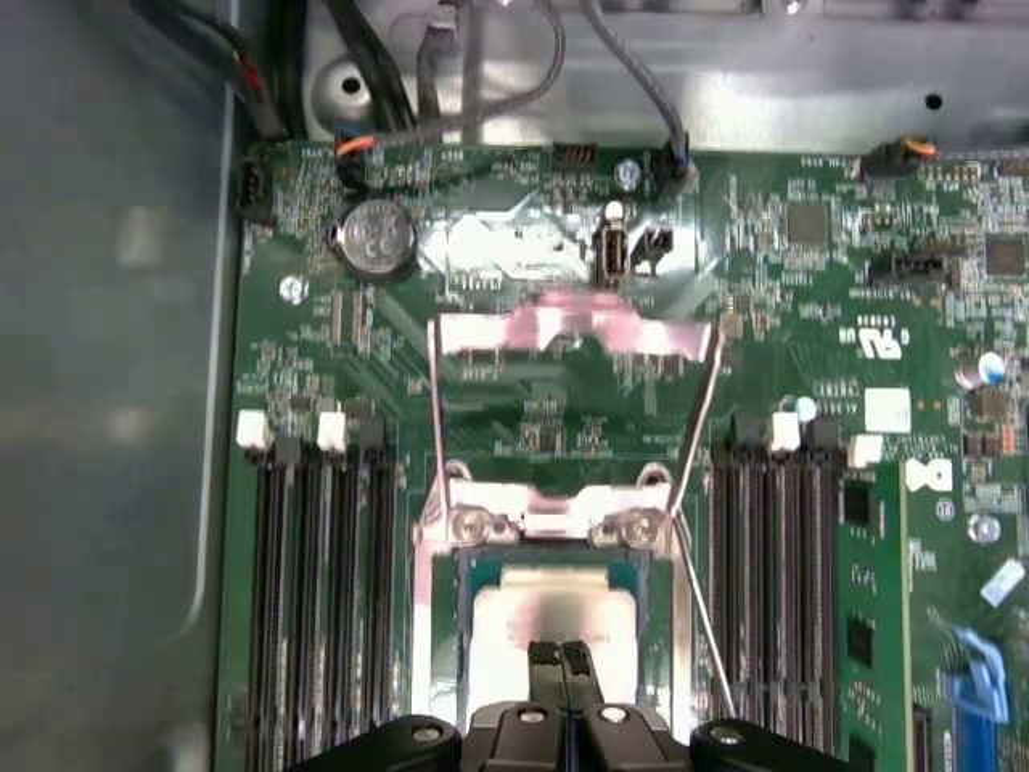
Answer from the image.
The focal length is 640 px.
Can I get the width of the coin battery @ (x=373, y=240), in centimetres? 2.3
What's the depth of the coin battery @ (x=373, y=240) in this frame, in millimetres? 175
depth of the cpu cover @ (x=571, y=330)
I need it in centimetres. 17.5
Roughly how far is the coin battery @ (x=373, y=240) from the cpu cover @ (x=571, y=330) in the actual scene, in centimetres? 6.0
